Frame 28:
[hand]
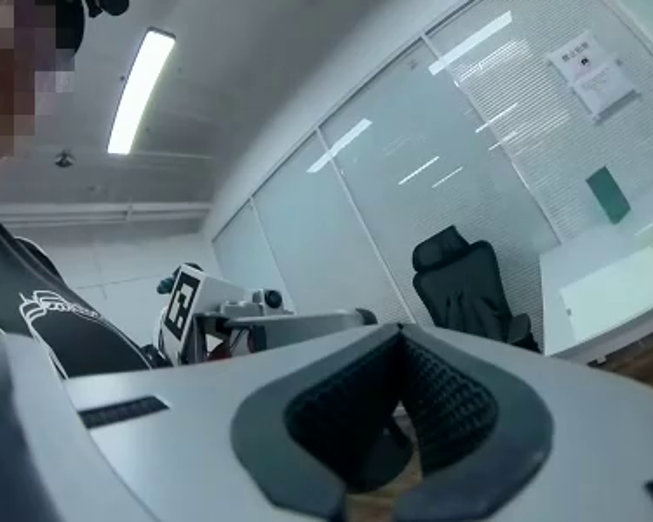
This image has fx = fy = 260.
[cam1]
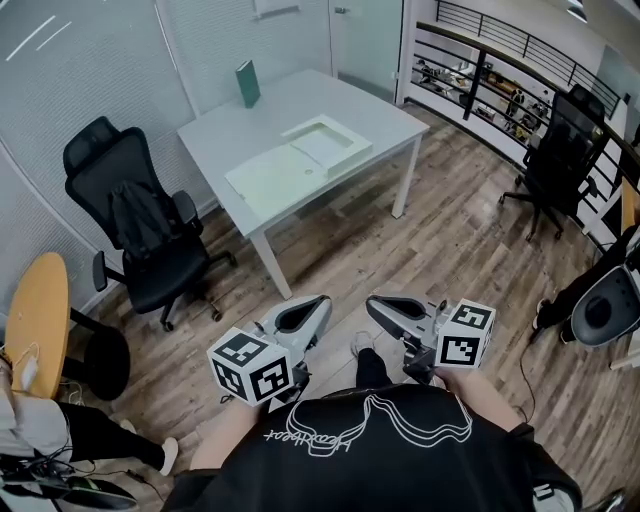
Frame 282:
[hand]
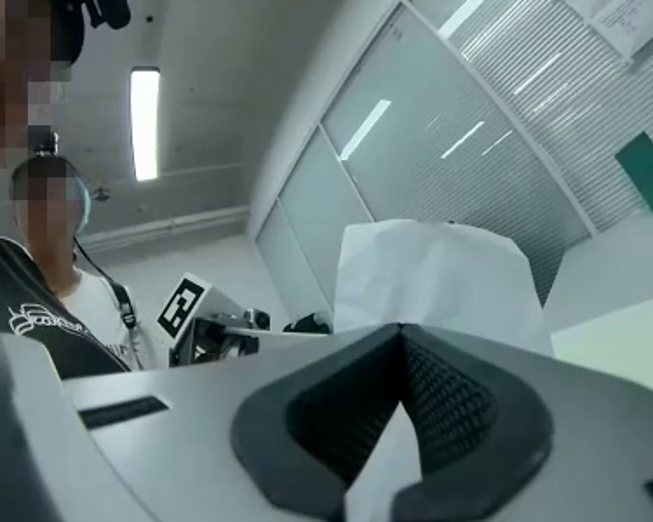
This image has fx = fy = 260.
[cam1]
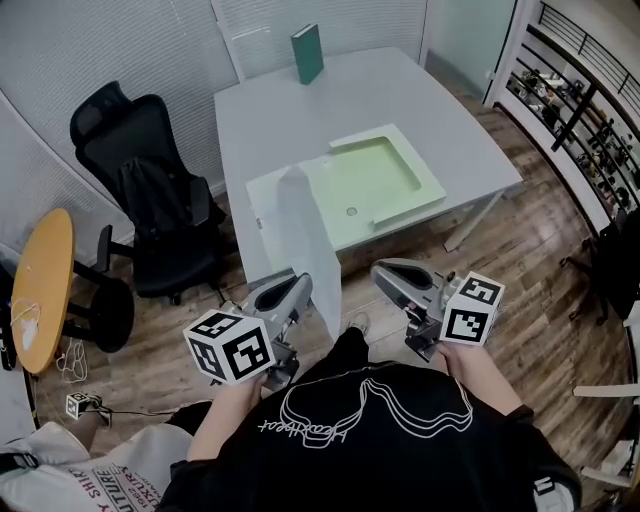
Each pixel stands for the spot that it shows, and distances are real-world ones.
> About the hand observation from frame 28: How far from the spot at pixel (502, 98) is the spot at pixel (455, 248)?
1.0 meters
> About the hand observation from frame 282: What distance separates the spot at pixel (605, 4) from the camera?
0.3 meters
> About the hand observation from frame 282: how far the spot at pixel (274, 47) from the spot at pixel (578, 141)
2.9 meters
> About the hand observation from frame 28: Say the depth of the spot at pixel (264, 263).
2.9 meters
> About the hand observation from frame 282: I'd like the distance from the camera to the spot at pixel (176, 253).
3.7 meters
